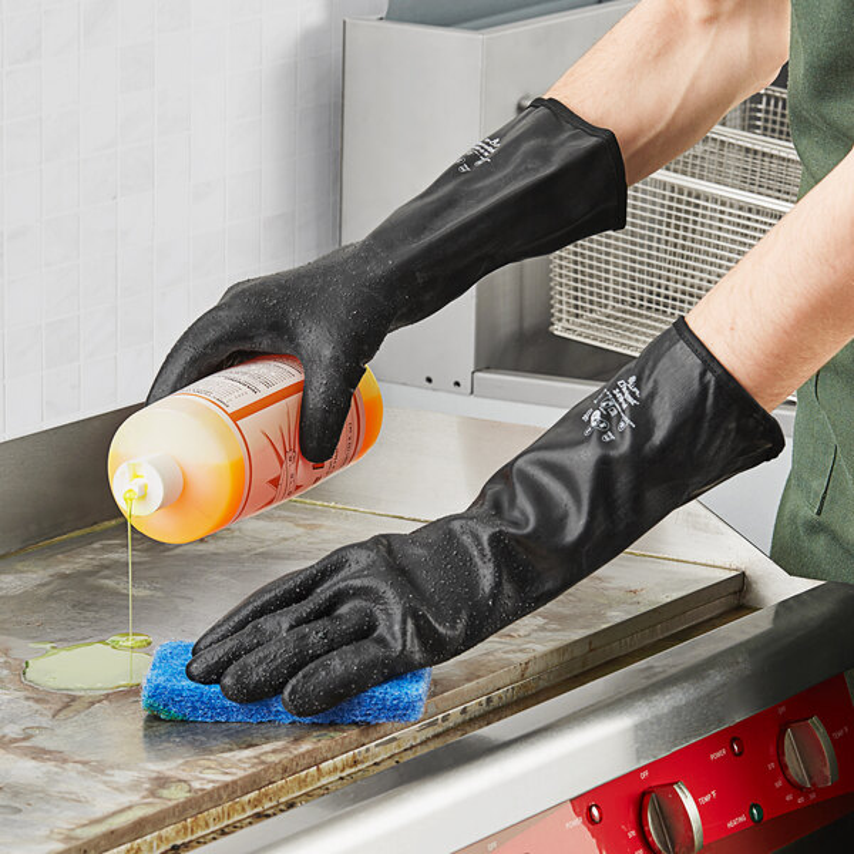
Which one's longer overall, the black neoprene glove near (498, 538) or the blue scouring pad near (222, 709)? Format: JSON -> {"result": "black neoprene glove"}
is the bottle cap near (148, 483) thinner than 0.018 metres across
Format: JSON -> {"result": false}
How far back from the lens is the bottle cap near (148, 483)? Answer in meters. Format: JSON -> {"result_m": 1.31}
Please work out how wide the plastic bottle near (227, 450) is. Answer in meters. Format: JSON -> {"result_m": 0.08}
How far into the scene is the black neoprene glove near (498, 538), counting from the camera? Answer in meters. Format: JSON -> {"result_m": 1.27}
